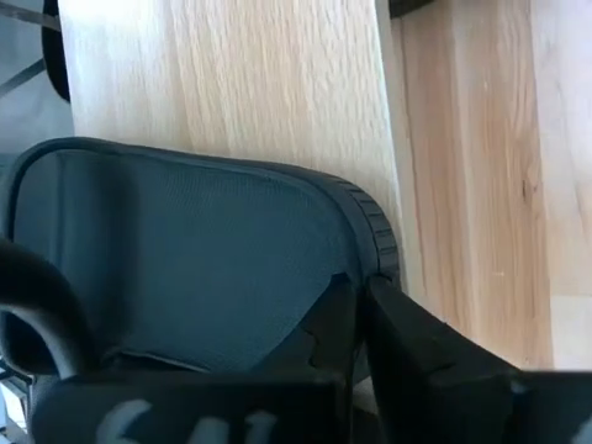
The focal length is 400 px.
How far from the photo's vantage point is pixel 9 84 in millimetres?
2737

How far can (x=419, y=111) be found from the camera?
0.859ft

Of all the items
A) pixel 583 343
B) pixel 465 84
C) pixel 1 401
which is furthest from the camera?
pixel 1 401

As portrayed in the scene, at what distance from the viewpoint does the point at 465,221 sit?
24.9cm

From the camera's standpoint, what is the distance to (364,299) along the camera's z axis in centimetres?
9.2

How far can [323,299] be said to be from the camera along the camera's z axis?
3.54 inches

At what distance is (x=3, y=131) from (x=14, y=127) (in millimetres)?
182

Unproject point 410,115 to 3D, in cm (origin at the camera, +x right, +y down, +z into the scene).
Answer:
(7.8, -7.2, 26.6)

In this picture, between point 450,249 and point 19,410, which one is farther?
point 19,410

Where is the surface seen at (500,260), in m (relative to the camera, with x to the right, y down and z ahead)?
(0.127, 0.024, 0.238)

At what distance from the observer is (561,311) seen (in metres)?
0.219

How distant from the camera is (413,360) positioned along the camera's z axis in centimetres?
6.2

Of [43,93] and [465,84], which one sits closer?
[465,84]

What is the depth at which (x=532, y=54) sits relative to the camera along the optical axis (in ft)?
0.718

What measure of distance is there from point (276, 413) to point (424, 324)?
46 mm

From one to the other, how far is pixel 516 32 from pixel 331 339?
236 millimetres

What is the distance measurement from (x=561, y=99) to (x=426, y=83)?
8.1 cm
